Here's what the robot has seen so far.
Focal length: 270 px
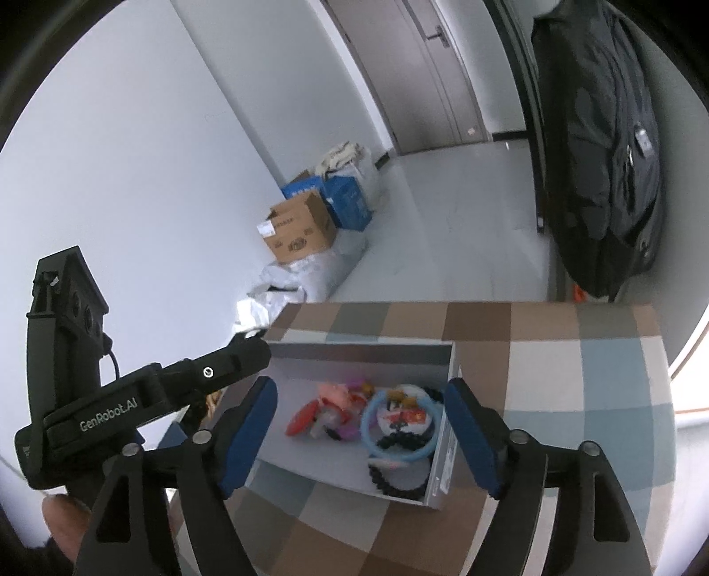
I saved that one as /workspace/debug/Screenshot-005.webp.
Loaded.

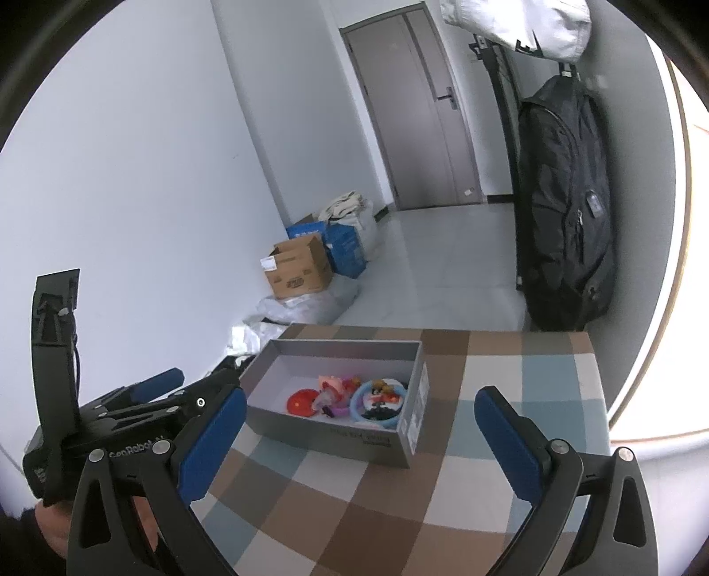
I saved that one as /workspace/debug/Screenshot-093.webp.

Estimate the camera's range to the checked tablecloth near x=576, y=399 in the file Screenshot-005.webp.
14.2 cm
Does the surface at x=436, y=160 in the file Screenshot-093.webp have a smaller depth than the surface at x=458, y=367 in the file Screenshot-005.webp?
no
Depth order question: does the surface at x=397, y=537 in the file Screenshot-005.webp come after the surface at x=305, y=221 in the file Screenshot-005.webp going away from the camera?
no
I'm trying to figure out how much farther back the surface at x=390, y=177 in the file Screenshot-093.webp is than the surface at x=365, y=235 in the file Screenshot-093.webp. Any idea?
76.9 cm
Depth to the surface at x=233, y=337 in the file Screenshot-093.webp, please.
107.5 cm
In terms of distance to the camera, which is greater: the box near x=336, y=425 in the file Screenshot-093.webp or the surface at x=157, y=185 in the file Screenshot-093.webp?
the surface at x=157, y=185 in the file Screenshot-093.webp
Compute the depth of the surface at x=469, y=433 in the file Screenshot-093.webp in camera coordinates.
20.7 cm
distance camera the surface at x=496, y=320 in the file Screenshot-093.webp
91.9 cm
